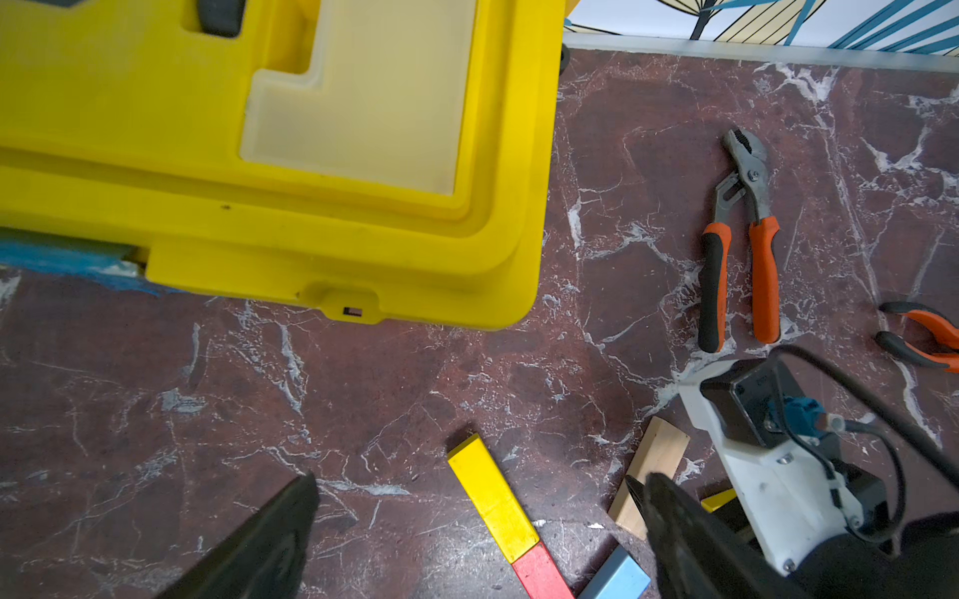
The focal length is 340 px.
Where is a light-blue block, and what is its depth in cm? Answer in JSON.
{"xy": [617, 575], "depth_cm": 27.0}
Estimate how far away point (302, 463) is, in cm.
26.4
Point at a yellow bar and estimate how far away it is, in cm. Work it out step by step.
Location: (471, 460)
Opposite edges: (460, 444), (525, 552)
Size in the image = sqrt((525 - 460)^2 + (552 - 444)^2) = 126 px
Real size ≈ 9.4 cm
Depth = focal length * real size / size in the image = 340 * 9.4 / 126 = 25.4 cm
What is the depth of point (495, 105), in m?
0.12
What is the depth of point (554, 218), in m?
0.30
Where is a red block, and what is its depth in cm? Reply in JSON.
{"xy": [537, 572], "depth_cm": 26.4}
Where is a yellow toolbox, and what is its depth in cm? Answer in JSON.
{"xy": [314, 160], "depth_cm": 10.8}
